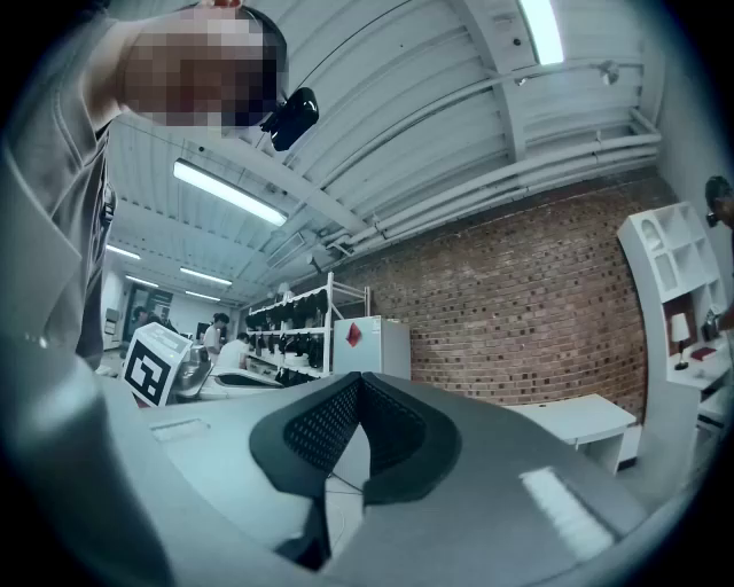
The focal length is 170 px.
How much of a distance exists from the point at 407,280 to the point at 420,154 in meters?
1.278

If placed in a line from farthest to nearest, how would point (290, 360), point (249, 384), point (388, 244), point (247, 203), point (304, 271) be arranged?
1. point (304, 271)
2. point (388, 244)
3. point (290, 360)
4. point (247, 203)
5. point (249, 384)

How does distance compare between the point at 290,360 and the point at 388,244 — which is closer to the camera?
the point at 290,360

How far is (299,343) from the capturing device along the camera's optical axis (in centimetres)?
162.5

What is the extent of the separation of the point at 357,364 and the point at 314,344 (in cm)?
49.7

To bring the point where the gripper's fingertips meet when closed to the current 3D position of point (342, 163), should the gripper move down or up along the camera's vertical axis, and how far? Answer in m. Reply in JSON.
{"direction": "up", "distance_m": 1.270}

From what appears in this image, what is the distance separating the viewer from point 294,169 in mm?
1458

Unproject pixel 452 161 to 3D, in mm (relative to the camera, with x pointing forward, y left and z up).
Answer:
(1346, -827, 1248)

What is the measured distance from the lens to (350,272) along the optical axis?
8.363 feet

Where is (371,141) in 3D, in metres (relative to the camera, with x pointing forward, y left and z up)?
(1.221, -0.037, 1.278)

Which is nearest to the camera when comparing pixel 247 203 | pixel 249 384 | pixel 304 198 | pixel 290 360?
pixel 249 384

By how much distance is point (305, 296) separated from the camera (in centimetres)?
190.7

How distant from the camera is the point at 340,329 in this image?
1488 mm

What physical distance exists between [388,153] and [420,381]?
2.155 m

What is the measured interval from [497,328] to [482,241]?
2.669 feet

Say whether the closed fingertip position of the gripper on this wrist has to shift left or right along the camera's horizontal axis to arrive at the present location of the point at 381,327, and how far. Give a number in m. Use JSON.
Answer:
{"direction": "right", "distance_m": 0.115}

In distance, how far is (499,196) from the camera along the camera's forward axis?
1239 mm

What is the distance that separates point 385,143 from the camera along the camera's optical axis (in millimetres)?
1247

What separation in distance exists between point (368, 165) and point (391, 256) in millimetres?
1059

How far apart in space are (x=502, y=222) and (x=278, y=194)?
240.1cm

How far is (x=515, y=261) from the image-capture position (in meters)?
1.212

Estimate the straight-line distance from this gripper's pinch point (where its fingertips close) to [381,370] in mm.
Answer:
1177

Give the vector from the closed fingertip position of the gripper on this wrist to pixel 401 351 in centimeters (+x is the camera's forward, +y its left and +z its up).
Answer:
(134.5, -31.5, -48.3)

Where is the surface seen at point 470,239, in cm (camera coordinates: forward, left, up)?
(151.9, -102.2, 50.3)

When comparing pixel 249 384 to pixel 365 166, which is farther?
pixel 365 166

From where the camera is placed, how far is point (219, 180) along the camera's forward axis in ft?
3.446
